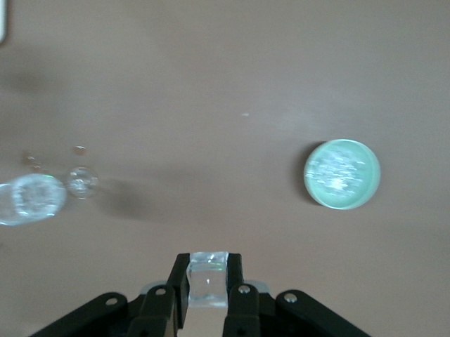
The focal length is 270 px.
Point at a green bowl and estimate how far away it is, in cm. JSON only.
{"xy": [341, 173], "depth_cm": 54.0}
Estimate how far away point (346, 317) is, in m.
0.60
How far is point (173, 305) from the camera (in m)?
0.11
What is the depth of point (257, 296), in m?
0.11
